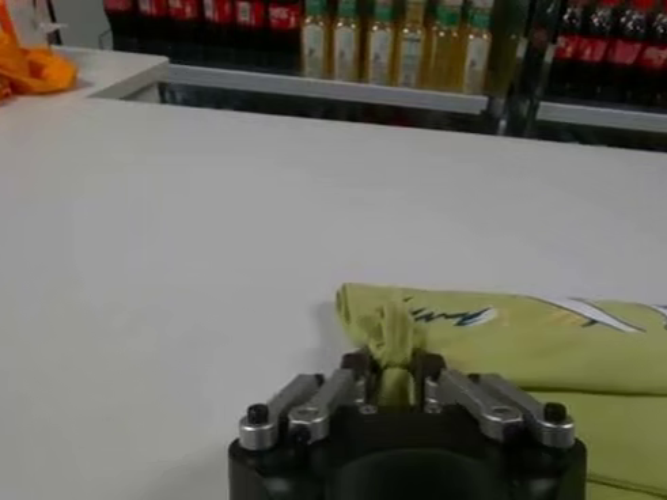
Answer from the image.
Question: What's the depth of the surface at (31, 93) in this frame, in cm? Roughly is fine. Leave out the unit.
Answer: 57

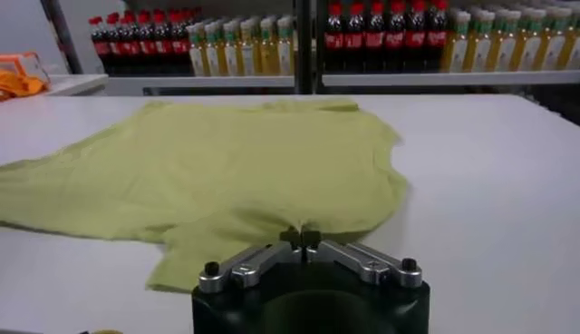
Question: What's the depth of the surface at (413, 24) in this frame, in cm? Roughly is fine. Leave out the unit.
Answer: 102

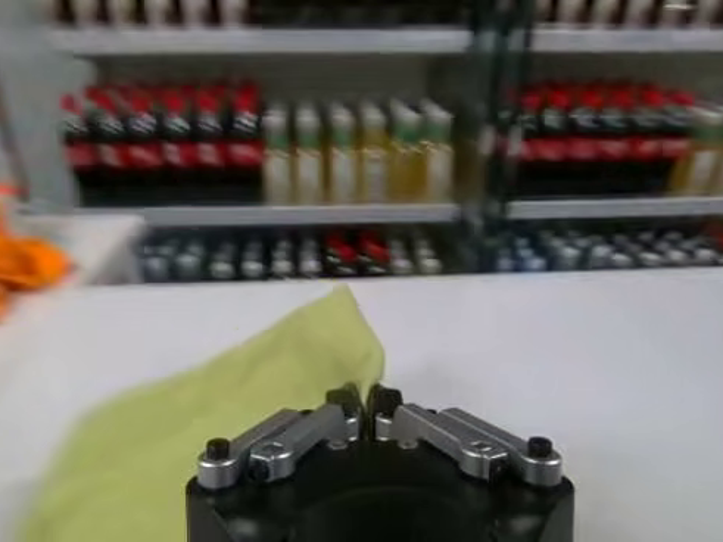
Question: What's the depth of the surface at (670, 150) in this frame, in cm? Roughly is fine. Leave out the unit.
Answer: 113

